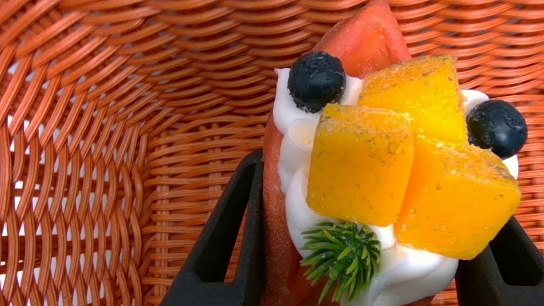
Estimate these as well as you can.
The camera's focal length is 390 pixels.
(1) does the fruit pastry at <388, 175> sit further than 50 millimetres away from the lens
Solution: Yes.
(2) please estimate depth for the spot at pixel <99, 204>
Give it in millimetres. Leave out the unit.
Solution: 166
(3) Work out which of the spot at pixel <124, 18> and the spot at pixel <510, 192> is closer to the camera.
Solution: spot at pixel <510, 192>
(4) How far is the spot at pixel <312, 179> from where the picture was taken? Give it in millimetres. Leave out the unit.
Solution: 80
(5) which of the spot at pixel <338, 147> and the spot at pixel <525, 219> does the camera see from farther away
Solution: spot at pixel <525, 219>
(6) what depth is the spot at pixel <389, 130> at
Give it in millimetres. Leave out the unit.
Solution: 74
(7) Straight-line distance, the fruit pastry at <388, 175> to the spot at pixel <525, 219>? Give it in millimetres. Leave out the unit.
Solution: 115
